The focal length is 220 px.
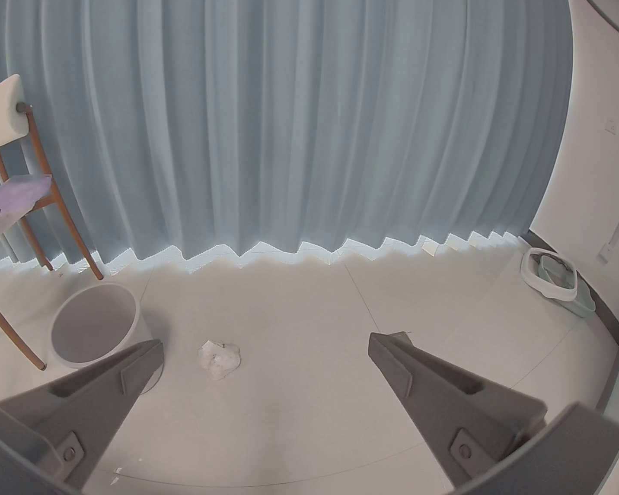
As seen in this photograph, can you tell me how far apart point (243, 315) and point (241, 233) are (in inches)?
11.89

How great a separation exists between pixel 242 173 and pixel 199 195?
18.2 cm

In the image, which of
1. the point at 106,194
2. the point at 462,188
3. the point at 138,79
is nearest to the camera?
the point at 138,79

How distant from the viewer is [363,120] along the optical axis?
64.6 centimetres

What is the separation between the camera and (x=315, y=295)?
2.432 feet

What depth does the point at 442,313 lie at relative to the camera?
28.04 inches

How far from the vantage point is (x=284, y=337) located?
1.994ft

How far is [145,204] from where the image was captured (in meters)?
0.655

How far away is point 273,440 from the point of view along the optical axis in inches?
15.65

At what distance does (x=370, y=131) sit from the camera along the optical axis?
2.212ft

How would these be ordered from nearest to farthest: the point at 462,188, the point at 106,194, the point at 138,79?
the point at 138,79 < the point at 106,194 < the point at 462,188

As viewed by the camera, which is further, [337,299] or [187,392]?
[337,299]

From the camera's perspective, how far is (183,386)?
1.477 ft

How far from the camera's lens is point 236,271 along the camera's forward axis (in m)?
0.790

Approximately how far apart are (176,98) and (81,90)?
343 millimetres

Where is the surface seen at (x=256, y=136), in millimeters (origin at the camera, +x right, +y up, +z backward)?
(-156, 345, -630)

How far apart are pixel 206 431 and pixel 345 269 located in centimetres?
67.0

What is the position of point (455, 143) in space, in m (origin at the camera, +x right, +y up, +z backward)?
(0.550, 0.365, -0.711)

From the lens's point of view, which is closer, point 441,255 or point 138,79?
point 138,79

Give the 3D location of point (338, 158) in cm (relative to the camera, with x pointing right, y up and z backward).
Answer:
(10.3, 29.2, -71.4)

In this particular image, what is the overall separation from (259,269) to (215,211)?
0.270m

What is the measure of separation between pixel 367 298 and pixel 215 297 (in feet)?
1.656

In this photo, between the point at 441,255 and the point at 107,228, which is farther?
the point at 441,255
